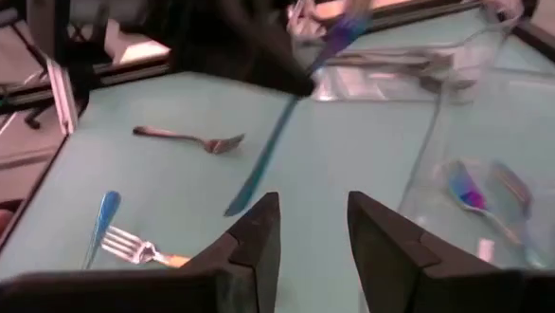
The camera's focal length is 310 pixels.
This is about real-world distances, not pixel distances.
**Question:** How far is pixel column 542, row 78 to pixel column 225, row 93?
**Answer:** About 44.5 centimetres.

**Question:** How far is pixel column 467, row 90 to pixel column 226, row 161?
**Answer:** About 33.4 centimetres.

**Question:** How far is pixel column 257, row 77 to pixel column 298, row 161?
**Answer:** About 20.6 centimetres.

